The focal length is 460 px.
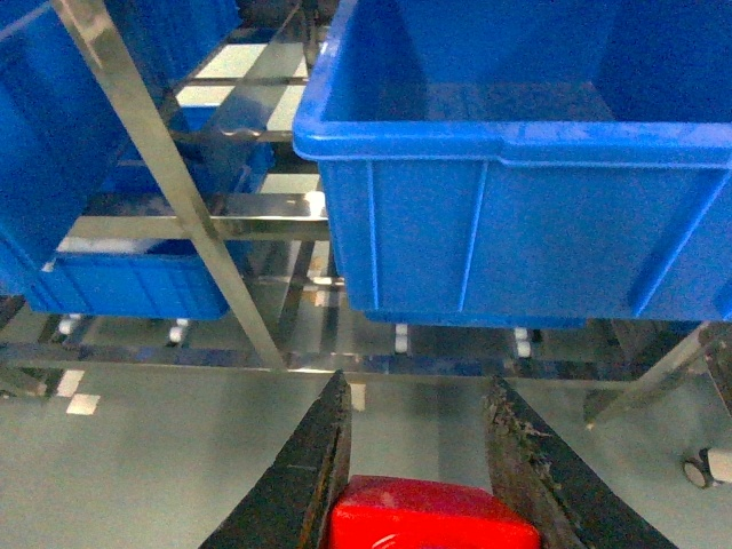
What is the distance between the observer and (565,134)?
0.806ft

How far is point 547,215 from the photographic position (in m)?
0.286

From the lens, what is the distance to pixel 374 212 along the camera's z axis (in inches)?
11.52

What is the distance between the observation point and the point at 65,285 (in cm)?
86.7

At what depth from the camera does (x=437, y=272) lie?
33.4 centimetres

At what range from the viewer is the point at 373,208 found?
28.7cm

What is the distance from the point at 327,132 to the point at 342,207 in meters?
0.049

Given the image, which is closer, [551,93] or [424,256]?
[424,256]

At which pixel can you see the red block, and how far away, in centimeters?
[429,518], 7.2 centimeters

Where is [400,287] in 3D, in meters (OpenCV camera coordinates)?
(0.020, 0.003, 0.348)

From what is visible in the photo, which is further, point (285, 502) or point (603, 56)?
point (603, 56)

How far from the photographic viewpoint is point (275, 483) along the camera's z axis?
0.067 meters

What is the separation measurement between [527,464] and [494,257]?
0.258m

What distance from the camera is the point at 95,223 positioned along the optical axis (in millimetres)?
500

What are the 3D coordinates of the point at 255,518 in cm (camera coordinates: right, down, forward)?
(-1.6, 3.2, 6.1)

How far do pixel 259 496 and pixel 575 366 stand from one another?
2.780 ft

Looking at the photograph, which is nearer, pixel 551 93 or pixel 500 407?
pixel 500 407

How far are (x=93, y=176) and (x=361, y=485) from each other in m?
0.548
